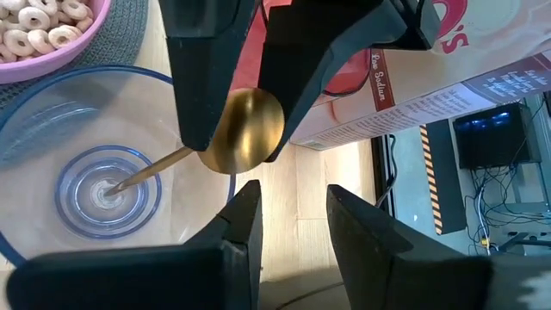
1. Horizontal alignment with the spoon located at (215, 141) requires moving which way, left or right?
It's left for the spoon located at (215, 141).
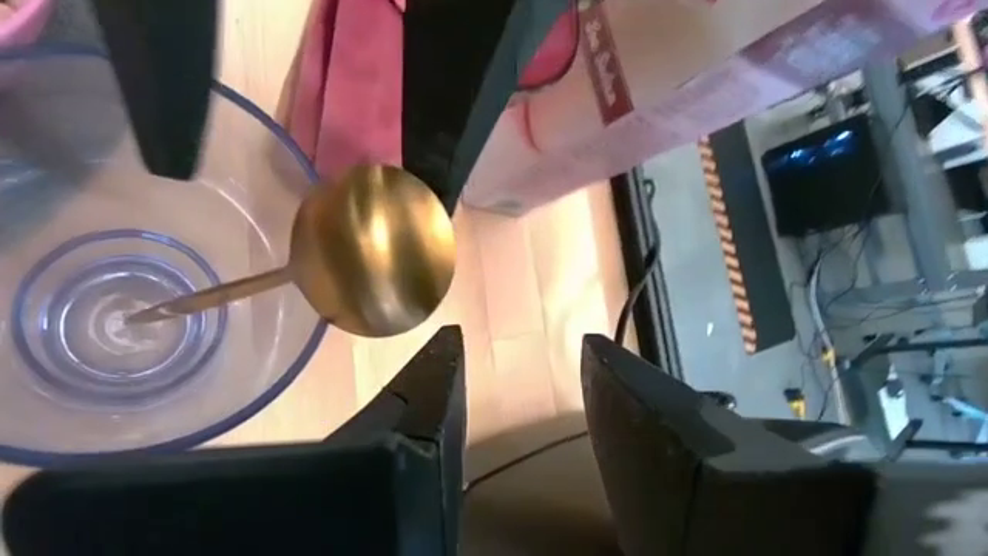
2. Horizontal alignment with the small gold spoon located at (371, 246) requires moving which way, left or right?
It's left for the small gold spoon located at (371, 246).
